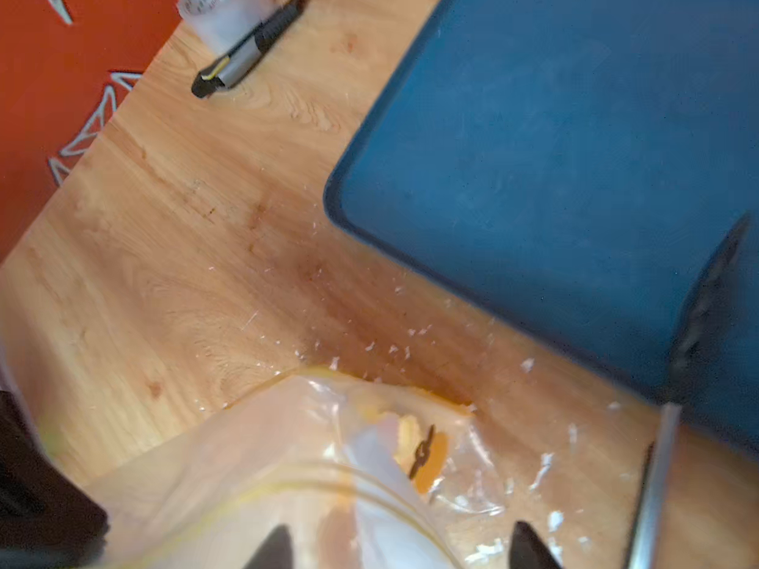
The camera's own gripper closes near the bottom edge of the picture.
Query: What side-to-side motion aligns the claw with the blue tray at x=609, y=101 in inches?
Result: Right by 5.4in.
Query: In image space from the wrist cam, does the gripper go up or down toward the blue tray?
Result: Up.
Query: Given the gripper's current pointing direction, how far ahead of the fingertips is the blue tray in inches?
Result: About 9.6in.
